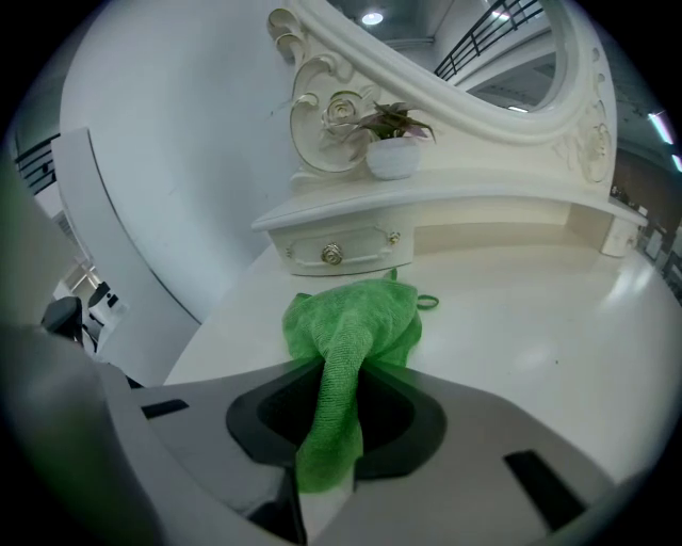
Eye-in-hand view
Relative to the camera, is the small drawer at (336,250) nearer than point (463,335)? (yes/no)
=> no
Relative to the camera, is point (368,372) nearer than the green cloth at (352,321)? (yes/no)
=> yes
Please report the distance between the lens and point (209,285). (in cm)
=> 56.7cm
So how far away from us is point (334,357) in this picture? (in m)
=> 0.095m
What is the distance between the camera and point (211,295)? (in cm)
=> 61.9cm
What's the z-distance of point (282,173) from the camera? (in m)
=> 0.270m
